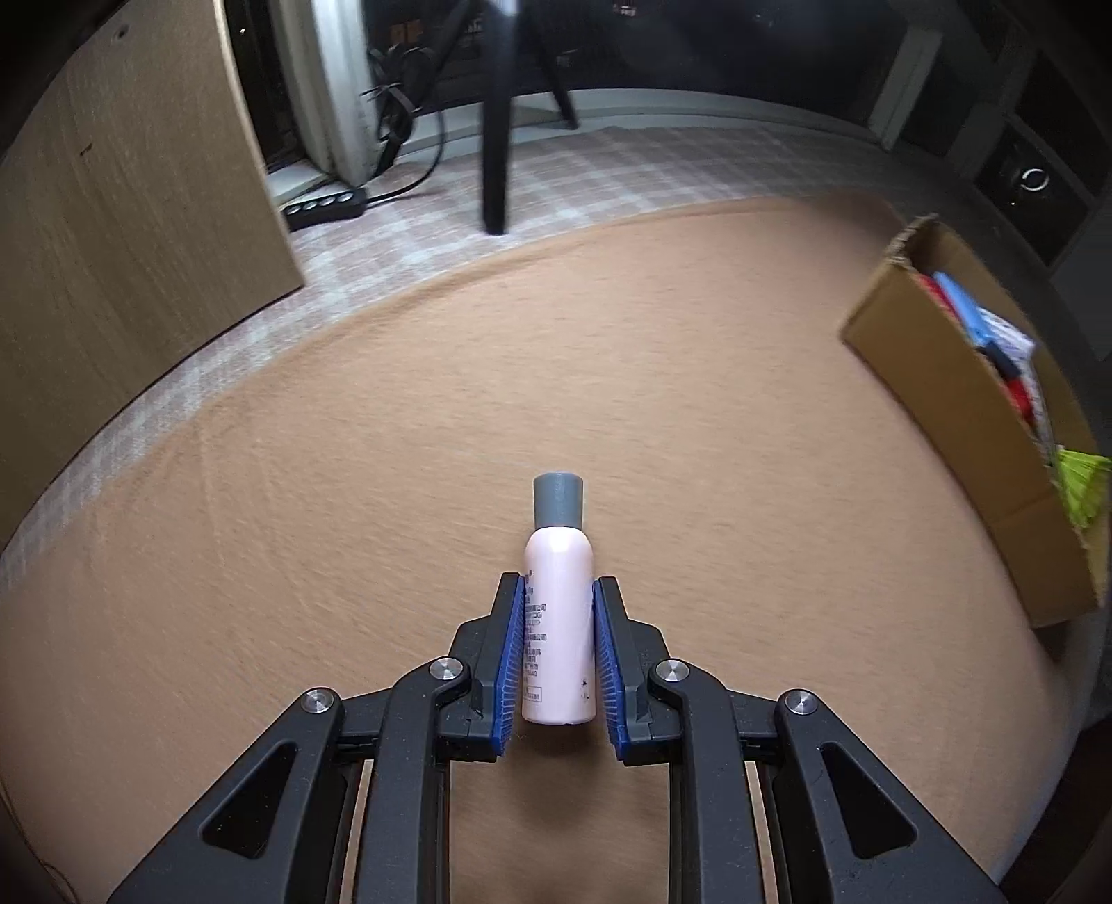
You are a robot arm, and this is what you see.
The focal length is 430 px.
> Which edge of the photo, left or right, is the cardboard box at (x=901, y=331) nearer to?
right
> Suppose the robot wants the cardboard box at (x=901, y=331) to leave its view as fast as possible. Should it rotate the camera left or right?
left
